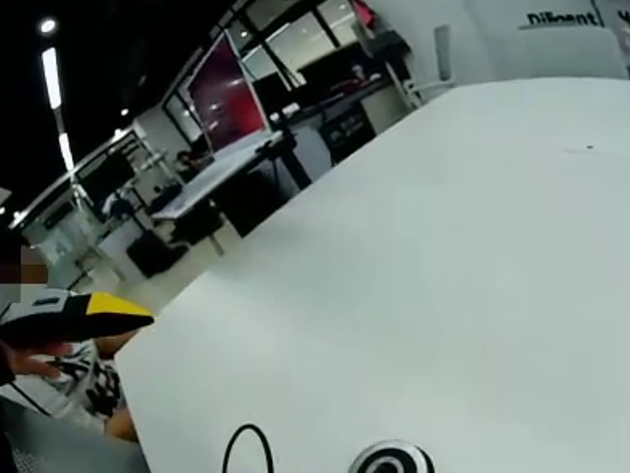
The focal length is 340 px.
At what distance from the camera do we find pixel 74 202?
11.473ft

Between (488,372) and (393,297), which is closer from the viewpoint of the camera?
(488,372)

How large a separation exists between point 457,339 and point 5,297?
12.60 inches

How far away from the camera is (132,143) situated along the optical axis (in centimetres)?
384.3

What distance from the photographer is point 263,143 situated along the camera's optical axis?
24.68 inches

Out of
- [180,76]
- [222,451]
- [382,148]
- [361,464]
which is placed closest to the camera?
[361,464]

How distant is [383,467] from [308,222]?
0.382m

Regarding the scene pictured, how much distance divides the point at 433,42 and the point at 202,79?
1.641m

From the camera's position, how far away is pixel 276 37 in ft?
10.485

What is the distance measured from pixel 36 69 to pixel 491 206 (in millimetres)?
3396

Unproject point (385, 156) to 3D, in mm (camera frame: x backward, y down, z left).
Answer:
(-592, -147, -127)

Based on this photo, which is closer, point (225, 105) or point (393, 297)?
point (393, 297)

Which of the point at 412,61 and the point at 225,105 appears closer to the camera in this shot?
the point at 225,105

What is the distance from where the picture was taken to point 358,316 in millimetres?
271

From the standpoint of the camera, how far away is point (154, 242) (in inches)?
112.77

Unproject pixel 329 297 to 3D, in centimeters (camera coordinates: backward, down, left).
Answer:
(-31.3, 5.6, -1.4)

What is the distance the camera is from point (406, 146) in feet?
1.921

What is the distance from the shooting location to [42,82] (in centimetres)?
217.0

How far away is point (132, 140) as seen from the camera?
3845 millimetres

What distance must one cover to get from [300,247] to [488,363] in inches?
11.36

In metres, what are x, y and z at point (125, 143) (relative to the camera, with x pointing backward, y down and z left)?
(-3.807, -1.325, 2.356)

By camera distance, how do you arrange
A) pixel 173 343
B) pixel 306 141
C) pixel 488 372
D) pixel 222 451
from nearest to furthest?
pixel 488 372 < pixel 222 451 < pixel 173 343 < pixel 306 141

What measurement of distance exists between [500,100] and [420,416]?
67.9cm
